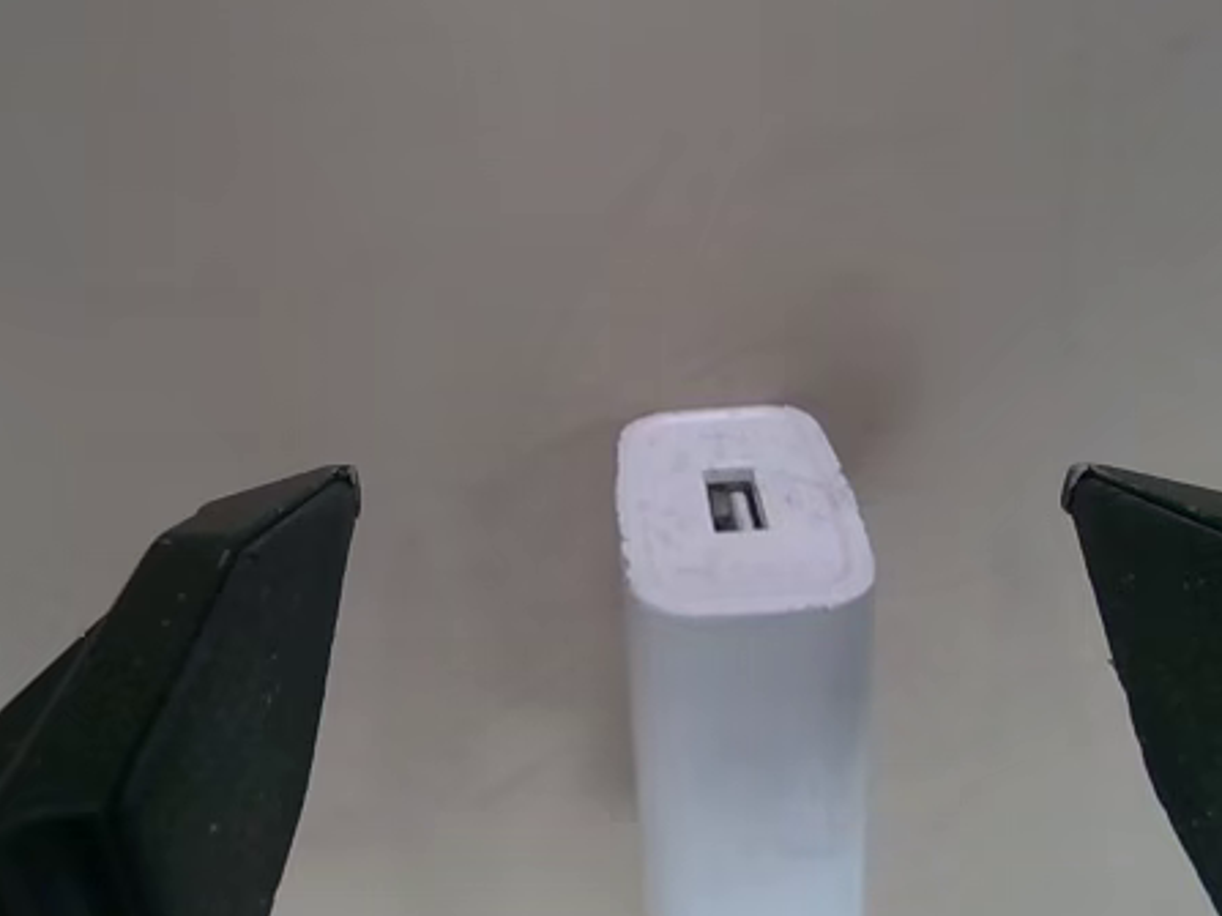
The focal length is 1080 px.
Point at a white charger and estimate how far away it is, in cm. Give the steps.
Pixel: (747, 548)
Edges: (633, 692), (868, 676)
Span in pixels = sqrt((868 - 633)^2 + (692 - 676)^2) = 236 px
Physical span: about 2.1 cm
Distance = focal length * physical span / span in pixels = 1080 * 2.1 / 236 = 9.6 cm
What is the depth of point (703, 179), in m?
0.11
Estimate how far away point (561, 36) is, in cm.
10.4
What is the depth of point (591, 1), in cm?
10.2
